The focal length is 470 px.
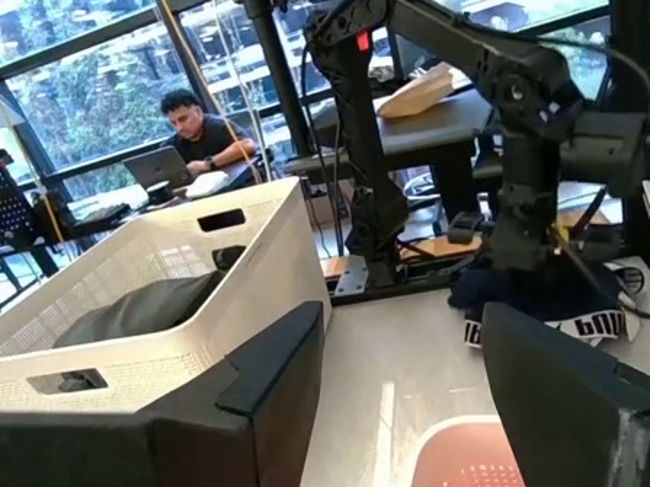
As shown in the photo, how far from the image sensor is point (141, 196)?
8.029ft

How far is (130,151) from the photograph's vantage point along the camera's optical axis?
367.8cm

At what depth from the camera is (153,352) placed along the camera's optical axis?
0.39 metres

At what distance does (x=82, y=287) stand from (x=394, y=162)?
598mm

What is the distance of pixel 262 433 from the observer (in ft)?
0.21

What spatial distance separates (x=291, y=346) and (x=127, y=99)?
12.813 feet

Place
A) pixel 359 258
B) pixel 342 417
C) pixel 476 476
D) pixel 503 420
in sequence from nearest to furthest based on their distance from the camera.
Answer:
pixel 503 420
pixel 476 476
pixel 342 417
pixel 359 258

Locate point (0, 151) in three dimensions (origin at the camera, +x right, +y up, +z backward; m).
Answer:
(-1.440, 0.408, -2.152)

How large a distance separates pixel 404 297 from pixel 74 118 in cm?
367.9

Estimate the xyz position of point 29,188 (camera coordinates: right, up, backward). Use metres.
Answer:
(-1.376, 0.258, -2.254)

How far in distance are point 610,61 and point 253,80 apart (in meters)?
2.98

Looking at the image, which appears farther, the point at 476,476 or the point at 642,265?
the point at 642,265

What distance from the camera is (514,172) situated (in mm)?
476

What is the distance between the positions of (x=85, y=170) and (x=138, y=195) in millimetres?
1580

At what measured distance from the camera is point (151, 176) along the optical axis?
237.9 cm

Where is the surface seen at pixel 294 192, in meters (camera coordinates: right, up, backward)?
(-0.040, 0.068, -0.636)

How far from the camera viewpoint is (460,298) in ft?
2.02

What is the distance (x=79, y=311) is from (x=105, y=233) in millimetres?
1983

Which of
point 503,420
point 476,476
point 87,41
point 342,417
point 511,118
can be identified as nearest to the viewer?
point 503,420

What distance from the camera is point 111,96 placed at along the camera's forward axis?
3547 millimetres

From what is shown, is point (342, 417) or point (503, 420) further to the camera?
point (342, 417)

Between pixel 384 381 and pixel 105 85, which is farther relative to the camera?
pixel 105 85

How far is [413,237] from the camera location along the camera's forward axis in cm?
88.5
